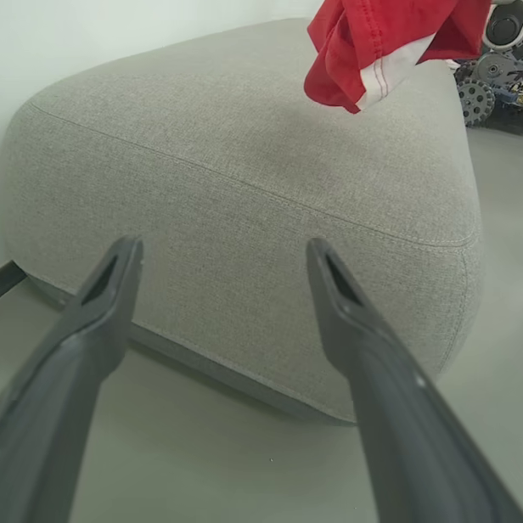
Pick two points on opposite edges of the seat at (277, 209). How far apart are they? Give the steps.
True size ≈ 51.5 cm
Endpoints: (10, 121), (481, 276)
Size in pixels = √((481 - 10)² + (276 - 121)²) = 496 px
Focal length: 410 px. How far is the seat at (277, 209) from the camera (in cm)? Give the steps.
Distance from the camera = focal length × true size / size in pixels = 410 × 51.5 / 496 = 42.6 cm
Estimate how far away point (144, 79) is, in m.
0.482
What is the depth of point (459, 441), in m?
0.069
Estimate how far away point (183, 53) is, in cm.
59.6
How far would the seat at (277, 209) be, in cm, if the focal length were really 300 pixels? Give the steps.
Distance from the camera = focal length × true size / size in pixels = 300 × 51.5 / 496 = 31.1 cm
